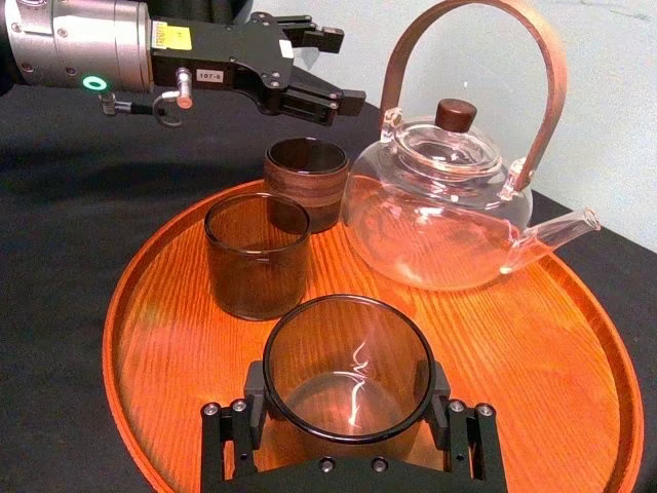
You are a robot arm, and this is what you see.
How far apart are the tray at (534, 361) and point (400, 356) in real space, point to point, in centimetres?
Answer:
12.8
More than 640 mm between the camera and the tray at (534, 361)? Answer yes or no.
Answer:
no
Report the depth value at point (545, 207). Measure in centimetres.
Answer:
43.6
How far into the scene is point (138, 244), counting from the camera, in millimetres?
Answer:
322
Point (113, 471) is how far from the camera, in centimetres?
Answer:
18.9
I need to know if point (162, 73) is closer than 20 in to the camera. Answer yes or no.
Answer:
yes
